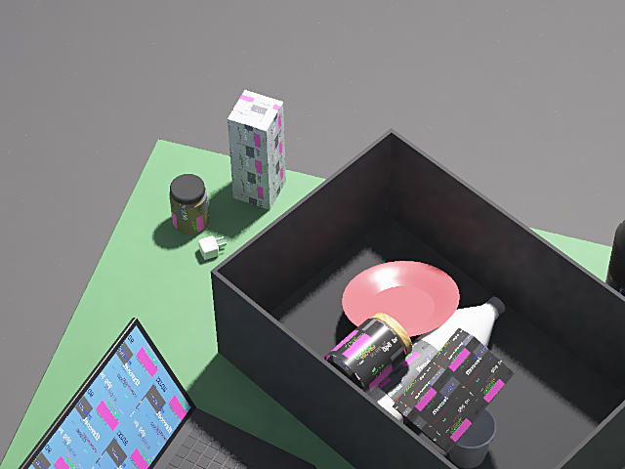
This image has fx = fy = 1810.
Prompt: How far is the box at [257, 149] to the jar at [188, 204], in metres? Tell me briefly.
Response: Somewhere around 0.15 m.

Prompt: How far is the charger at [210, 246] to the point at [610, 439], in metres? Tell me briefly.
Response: Somewhere around 0.77 m.

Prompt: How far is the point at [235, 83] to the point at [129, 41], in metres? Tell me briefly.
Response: Somewhere around 0.28 m.

